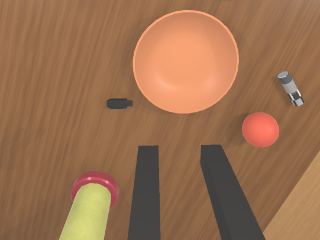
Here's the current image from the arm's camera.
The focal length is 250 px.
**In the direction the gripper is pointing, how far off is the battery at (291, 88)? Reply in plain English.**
Roughly 0.292m ahead of the tips.

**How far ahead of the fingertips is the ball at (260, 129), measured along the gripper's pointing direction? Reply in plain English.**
0.256m more.

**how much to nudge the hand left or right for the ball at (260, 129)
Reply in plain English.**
Something like 0.159m to the right.

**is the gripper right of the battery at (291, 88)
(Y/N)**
N

